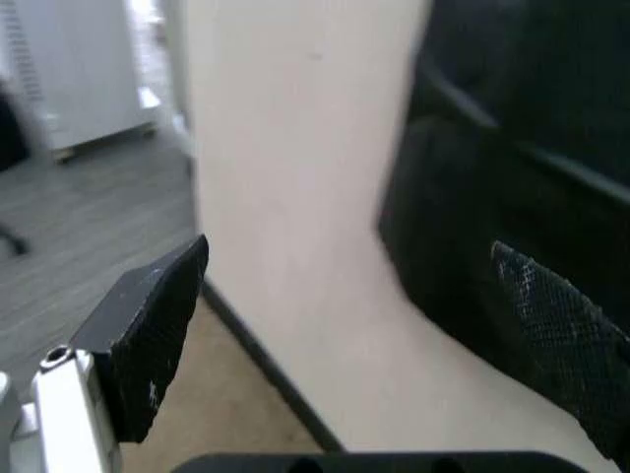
more distant: pixel column 224, row 72 or pixel column 318, row 173	pixel column 224, row 72
more distant: pixel column 533, row 66 or pixel column 303, row 201	pixel column 303, row 201
more distant: pixel column 355, row 315 or pixel column 592, row 155	pixel column 355, row 315
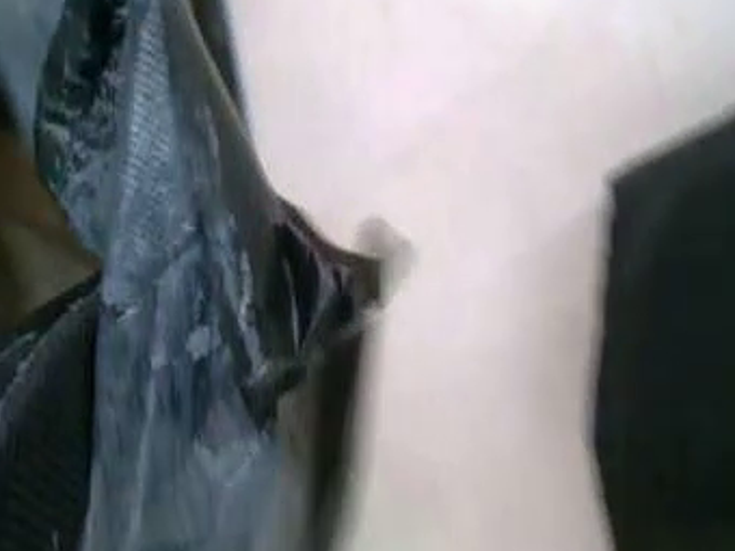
more distant: pixel column 455, row 485 or pixel column 502, row 238	pixel column 455, row 485
more distant: pixel column 537, row 279 or pixel column 444, row 513	pixel column 444, row 513
